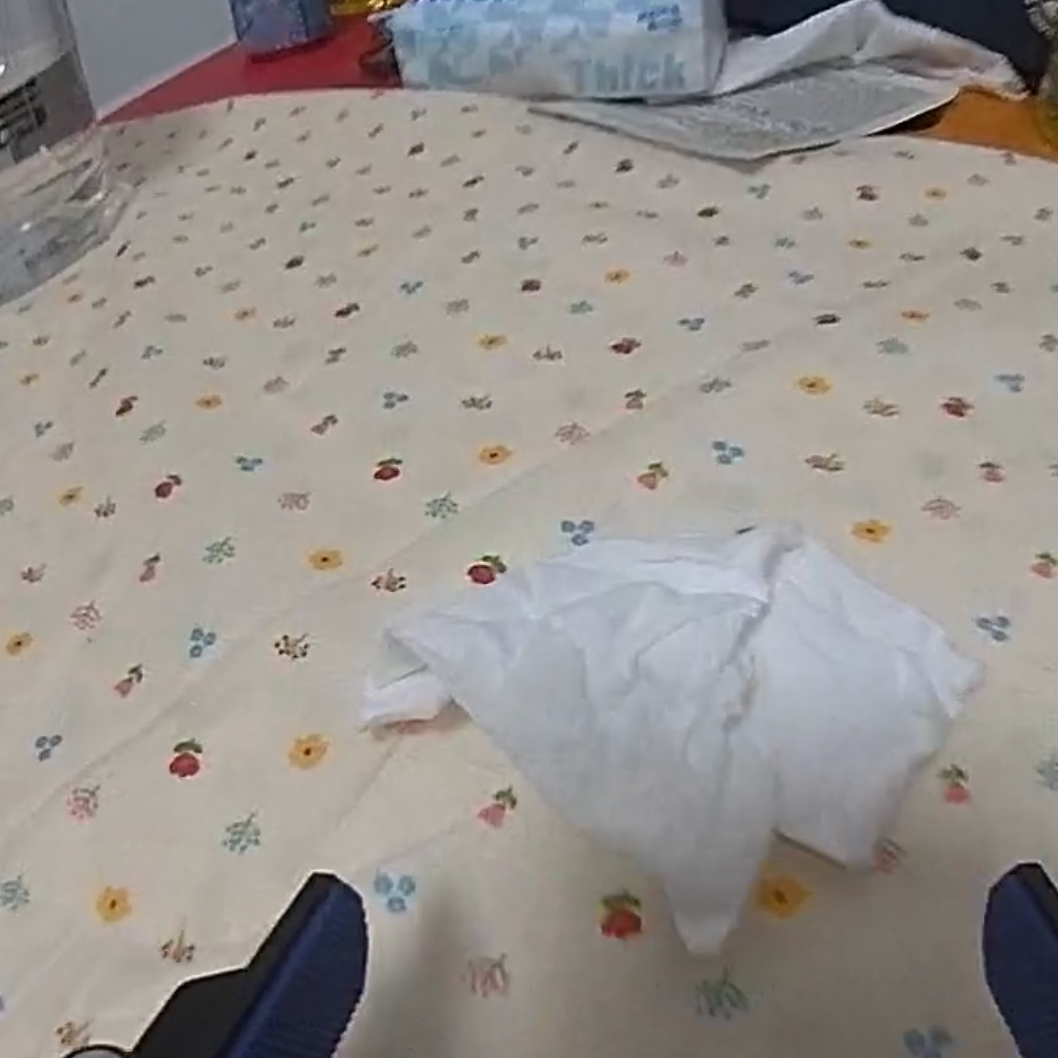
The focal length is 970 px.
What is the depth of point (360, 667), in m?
0.18
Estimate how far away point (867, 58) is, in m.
0.40
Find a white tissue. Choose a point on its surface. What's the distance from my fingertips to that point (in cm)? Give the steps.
Where the fingertips would meet: pixel (678, 885), depth ≈ 12.9 cm
White tissue: pixel (700, 702), depth ≈ 15.8 cm
Forward = object depth − fingertip depth = 15.8 − 12.9 = 2.9 cm
Right of the fingertips ≈ 0.4 cm
Down from the fingertips ≈ -2.3 cm
Straight-line distance = √(forward² + right² + down²) = √(2.9² + 0.4² + (-2.3)²) = 3.7 cm
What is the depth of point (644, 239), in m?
0.29
